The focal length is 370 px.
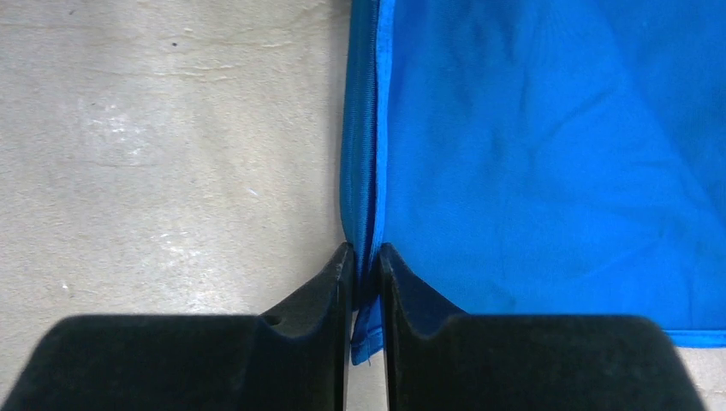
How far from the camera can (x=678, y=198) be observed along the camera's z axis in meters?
0.176

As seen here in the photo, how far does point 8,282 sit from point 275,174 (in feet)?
0.335

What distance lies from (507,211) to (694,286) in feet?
0.370

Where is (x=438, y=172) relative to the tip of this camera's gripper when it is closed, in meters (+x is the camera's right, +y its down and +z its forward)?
(0.030, -0.031, 0.004)

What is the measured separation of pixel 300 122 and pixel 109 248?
3.37 inches

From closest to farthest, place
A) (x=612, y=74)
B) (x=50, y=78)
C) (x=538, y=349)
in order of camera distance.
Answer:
(x=538, y=349)
(x=50, y=78)
(x=612, y=74)

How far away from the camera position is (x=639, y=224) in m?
0.175

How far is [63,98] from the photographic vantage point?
0.129 meters

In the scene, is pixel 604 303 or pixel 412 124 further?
pixel 604 303

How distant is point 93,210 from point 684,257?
262 mm

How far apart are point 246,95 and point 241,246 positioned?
0.058m

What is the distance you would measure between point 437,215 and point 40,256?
0.150 metres

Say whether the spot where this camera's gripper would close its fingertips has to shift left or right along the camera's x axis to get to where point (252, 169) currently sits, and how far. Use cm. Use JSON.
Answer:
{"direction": "left", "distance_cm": 4.4}

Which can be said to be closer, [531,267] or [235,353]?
[235,353]

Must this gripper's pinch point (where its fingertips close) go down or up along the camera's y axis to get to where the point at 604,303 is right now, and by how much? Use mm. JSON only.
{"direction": "down", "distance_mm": 29}

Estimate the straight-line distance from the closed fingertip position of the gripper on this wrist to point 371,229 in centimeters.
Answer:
1.2

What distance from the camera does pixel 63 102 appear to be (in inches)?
5.06

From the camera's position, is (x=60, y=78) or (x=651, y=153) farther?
(x=651, y=153)

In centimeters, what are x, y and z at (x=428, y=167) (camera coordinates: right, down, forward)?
(2.4, -1.8, 15.3)

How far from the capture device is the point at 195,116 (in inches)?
5.39

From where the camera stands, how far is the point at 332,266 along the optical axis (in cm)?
11.4

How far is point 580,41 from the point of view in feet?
0.512

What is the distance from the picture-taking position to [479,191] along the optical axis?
15.9 cm

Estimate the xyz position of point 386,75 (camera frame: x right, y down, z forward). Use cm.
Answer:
(0.6, -5.1, 13.8)

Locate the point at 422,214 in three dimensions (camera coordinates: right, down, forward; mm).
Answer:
(22, 1, 155)

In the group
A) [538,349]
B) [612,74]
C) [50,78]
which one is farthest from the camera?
[612,74]

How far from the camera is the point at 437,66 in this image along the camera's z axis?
147 mm
